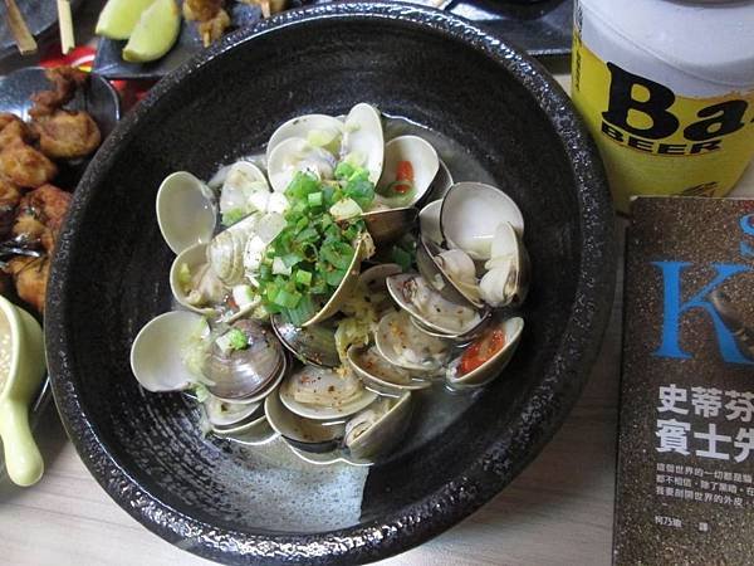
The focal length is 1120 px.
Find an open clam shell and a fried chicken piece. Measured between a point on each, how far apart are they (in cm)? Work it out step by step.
Open clam shell: at (324, 394), depth ~ 43.5 cm
Fried chicken piece: at (67, 135), depth ~ 54.3 cm
Difference in the image plane ~ 17.3 cm
Depth difference = 54.3 - 43.5 = 10.8 cm
Distance = sqrt(difference in the image plane**2 + depth difference**2) = sqrt(17.3**2 + 10.8**2) = 20.4 cm
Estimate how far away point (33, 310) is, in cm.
51.8
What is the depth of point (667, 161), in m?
0.420
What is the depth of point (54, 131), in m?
0.545
